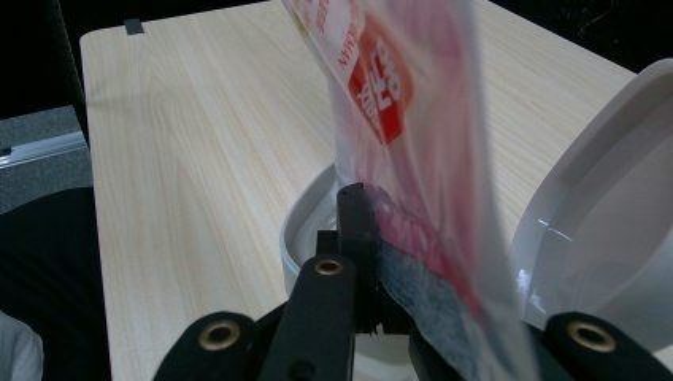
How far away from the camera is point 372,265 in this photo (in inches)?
3.37

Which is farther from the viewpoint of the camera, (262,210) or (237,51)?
(237,51)

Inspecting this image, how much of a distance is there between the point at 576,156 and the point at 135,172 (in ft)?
1.01

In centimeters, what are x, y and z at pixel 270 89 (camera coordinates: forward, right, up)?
(37.9, -7.2, 11.0)

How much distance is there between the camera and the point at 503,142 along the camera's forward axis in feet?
1.09

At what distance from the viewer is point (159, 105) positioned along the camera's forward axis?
1.166ft

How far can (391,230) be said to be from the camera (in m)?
0.09

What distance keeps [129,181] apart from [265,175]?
0.11 m

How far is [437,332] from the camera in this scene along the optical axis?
0.233ft

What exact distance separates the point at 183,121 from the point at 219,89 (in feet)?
0.20

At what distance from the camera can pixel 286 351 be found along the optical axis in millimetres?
53

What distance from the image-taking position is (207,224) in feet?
0.85

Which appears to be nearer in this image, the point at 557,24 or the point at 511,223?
the point at 511,223

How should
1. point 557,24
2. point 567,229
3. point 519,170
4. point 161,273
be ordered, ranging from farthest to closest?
point 557,24 → point 519,170 → point 161,273 → point 567,229

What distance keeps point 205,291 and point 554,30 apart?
172.4cm

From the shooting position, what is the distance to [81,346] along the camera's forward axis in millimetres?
282

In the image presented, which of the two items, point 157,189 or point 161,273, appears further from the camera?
point 157,189

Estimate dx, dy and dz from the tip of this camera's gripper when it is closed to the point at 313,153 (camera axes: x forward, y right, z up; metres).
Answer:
(0.202, -0.029, 0.040)

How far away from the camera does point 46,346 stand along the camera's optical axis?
0.889ft

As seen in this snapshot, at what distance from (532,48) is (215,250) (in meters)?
0.47

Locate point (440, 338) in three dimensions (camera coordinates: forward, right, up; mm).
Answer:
(70, 21, -30)

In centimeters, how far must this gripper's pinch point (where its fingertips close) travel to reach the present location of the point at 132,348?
17.8

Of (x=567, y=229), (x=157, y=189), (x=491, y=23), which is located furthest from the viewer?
(x=491, y=23)

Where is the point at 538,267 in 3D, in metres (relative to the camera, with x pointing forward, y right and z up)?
(0.125, 0.074, -0.028)

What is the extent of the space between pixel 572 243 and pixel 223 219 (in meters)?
0.22

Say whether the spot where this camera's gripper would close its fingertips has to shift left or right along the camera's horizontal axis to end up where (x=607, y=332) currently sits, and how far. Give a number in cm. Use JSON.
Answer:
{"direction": "right", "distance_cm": 3.9}

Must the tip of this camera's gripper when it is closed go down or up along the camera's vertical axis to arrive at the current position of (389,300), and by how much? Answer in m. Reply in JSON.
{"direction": "down", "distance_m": 0.021}
